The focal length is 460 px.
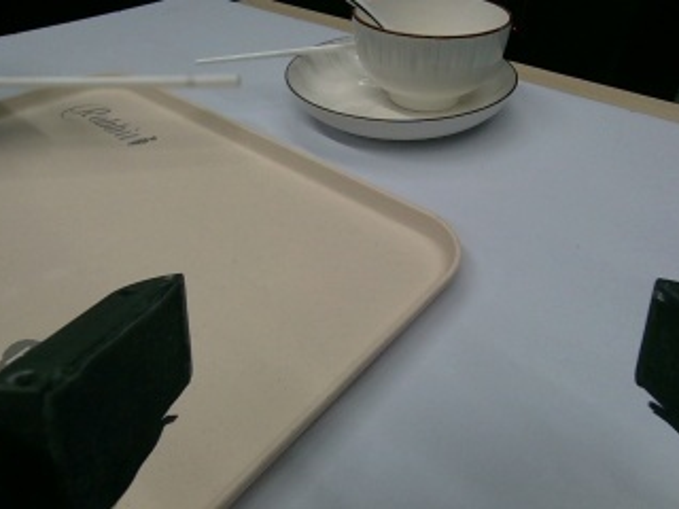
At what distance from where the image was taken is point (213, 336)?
0.211 m

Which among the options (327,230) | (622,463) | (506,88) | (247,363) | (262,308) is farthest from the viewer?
(506,88)

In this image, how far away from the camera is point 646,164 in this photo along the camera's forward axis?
30.1cm

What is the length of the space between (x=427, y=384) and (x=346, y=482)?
0.051 m

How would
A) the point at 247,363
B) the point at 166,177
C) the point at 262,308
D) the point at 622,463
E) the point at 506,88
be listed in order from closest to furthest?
1. the point at 622,463
2. the point at 247,363
3. the point at 262,308
4. the point at 166,177
5. the point at 506,88

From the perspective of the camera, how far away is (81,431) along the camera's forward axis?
0.202 feet

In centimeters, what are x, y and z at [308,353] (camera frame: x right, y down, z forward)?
(-1.3, 4.3, 20.2)

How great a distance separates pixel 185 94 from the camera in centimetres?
40.8

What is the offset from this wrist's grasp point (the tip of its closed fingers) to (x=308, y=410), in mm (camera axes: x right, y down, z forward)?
(-27, 52, 62)

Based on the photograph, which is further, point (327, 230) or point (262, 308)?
point (327, 230)

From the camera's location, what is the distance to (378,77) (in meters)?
0.335

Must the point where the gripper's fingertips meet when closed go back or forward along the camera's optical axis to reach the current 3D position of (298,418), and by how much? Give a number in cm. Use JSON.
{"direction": "forward", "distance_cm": 6.0}

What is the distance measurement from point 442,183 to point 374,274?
0.096 m

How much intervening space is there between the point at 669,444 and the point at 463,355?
0.083 meters

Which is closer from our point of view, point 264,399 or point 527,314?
point 264,399

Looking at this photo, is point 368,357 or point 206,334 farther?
point 206,334

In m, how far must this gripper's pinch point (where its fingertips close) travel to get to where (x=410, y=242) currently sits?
0.140

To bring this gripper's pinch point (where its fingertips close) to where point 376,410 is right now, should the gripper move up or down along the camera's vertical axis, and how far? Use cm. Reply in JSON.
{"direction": "down", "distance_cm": 5.6}

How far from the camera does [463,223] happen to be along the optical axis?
26.5 centimetres

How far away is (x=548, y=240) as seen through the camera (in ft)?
0.826

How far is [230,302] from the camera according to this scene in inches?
8.88

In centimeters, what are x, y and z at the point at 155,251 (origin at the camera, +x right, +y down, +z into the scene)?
(-9.8, -0.2, 25.4)

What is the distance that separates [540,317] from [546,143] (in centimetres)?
16.6

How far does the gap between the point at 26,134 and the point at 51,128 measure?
17mm

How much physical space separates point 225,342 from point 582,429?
15.1 centimetres

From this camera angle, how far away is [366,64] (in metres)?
0.337

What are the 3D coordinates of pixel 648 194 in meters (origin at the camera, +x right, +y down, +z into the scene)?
(0.195, -0.038, 0.278)
